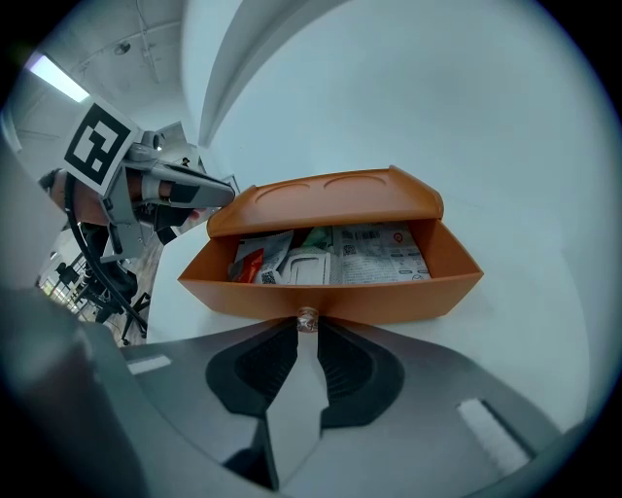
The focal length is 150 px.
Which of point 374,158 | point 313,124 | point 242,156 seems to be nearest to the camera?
point 374,158

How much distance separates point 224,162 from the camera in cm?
173.9

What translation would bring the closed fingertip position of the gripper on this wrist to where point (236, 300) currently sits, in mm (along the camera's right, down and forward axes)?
(-57, -8, 7)

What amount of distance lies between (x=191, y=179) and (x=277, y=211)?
3.88 inches

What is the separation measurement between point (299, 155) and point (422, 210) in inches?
25.46

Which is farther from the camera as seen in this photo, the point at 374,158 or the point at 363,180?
the point at 374,158

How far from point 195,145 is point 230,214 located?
3.542 metres

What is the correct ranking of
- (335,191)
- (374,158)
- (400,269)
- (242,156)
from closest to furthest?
(400,269) → (335,191) → (374,158) → (242,156)

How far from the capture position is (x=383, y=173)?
19.6 centimetres

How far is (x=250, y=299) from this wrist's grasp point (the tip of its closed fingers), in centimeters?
4.4

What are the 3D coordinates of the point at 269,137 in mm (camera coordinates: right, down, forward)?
(-233, -608, 686)

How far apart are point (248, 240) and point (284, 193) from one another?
0.276 ft

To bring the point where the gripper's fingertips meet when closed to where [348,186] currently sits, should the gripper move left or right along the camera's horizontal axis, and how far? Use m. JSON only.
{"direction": "right", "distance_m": 0.053}

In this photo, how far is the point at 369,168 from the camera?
15.77 inches

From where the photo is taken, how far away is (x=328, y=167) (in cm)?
52.5

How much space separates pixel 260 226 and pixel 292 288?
0.071m

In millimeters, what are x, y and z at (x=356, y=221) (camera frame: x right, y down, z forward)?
(38, -22, 120)

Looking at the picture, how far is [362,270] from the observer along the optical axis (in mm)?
137

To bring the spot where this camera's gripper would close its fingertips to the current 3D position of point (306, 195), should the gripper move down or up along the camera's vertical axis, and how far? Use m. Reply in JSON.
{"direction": "up", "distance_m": 0.117}

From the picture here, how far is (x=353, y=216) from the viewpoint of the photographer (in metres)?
0.119

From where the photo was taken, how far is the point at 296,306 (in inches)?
4.24

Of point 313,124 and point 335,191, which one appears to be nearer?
point 335,191

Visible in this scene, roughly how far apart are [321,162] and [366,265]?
0.533 meters

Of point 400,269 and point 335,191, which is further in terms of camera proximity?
point 335,191

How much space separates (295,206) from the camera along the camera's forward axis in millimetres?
152

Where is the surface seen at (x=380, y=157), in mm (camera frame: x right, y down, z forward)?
(195, -256, 356)

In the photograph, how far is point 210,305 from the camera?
5.26 inches
